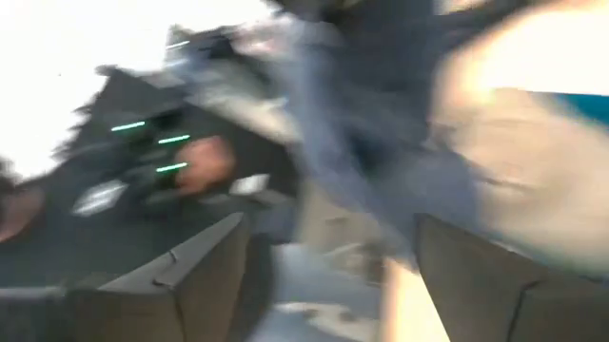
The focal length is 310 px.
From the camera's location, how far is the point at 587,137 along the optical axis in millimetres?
287

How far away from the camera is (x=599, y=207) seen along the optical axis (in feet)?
0.897

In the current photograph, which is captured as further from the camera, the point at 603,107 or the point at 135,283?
the point at 603,107

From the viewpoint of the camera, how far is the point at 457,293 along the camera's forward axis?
80 millimetres

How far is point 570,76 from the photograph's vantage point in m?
0.412

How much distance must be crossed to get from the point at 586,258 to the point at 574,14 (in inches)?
14.55

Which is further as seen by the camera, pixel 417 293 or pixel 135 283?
pixel 417 293

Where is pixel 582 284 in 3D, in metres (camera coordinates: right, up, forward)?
(0.056, -0.022, 0.061)

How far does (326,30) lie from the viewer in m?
0.193

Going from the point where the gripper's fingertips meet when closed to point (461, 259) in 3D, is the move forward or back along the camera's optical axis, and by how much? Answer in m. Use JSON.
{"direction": "back", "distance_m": 0.031}

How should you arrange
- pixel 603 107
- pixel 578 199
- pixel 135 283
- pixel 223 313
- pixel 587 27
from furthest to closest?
pixel 587 27
pixel 603 107
pixel 578 199
pixel 223 313
pixel 135 283

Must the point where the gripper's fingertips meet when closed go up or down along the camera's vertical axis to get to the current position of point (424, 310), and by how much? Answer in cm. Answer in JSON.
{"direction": "down", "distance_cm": 18.6}

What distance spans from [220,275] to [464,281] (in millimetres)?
62

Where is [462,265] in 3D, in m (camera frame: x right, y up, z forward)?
(0.041, -0.023, 0.078)

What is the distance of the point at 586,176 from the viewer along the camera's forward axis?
279 millimetres

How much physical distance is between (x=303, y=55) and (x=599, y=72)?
0.426 m

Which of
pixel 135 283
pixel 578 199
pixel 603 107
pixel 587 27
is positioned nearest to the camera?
pixel 135 283

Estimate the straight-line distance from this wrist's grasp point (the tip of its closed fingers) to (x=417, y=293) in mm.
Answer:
442

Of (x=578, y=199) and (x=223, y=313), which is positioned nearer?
(x=223, y=313)

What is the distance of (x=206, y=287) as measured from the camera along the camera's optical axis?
70mm

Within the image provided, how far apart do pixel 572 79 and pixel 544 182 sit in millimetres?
226

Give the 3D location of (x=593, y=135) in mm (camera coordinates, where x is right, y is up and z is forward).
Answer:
(277, 37, 290)

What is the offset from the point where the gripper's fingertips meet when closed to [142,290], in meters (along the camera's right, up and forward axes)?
(-0.040, -0.003, -0.053)

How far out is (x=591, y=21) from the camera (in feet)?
1.370

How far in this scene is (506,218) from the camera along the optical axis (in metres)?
0.318

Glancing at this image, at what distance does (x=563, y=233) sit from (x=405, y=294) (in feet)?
0.869
